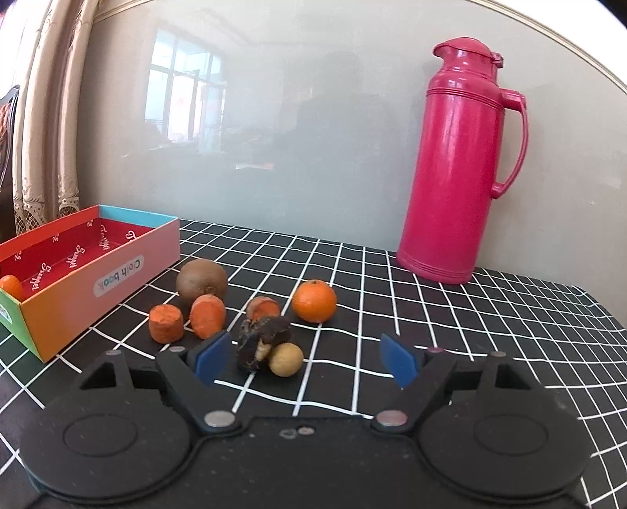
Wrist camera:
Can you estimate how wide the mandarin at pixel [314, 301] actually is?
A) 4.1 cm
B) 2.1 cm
A)
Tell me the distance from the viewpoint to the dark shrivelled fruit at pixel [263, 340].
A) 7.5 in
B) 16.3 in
A)
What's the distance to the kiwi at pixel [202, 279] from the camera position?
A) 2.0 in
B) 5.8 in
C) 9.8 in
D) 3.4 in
C)
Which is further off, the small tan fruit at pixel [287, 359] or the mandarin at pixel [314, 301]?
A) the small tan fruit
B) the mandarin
B)
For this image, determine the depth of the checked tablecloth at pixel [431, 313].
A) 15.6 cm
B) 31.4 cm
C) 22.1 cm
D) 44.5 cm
B)
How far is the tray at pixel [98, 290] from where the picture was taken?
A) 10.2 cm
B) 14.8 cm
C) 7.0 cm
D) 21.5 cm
D)
